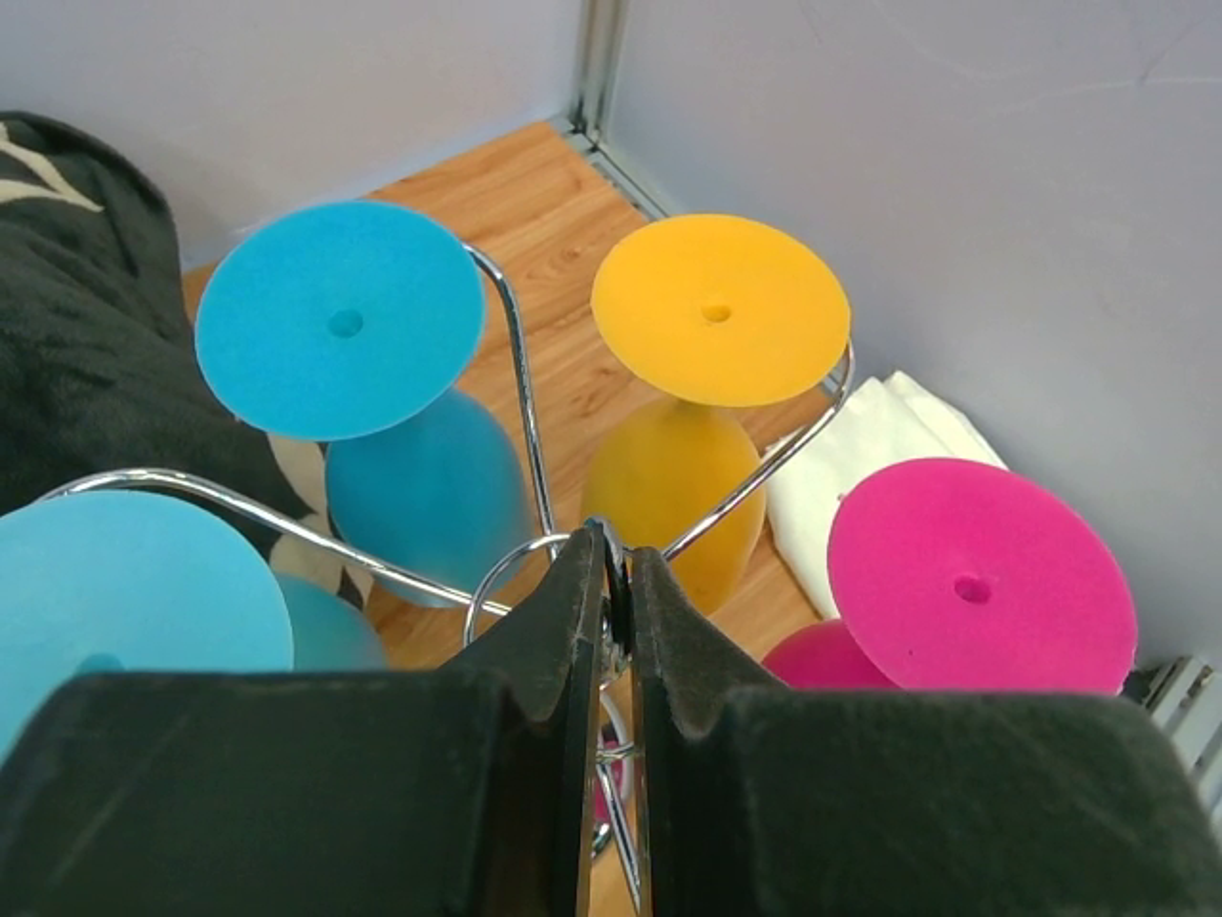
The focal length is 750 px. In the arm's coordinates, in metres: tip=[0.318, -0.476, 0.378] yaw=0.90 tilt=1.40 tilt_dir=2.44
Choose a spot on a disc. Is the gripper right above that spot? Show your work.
Disc: at (340, 316)
Spot straight below the gripper: (604, 596)
Offset right in the picture ≈ -0.073 m
Offset up in the picture ≈ 0.071 m
Picture right, in the arm's axes = (cos(yaw), sin(yaw)) = (cos(0.90), sin(0.90)) = (0.622, 0.783)
Picture up, in the arm's axes = (-sin(yaw), cos(yaw)) = (-0.783, 0.622)
Move = offset right · picture right + offset up · picture up = -0.073 · (0.622, 0.783) + 0.071 · (-0.783, 0.622) = (-0.101, -0.013) m
New position = tip + move = (0.318, -0.476) + (-0.101, -0.013) = (0.217, -0.489) m
Length of the move = √((-0.101)² + (-0.013)²) = 0.102 m
Lined up (within 0.02 m)? 0.102 ≥ 0.02, so no
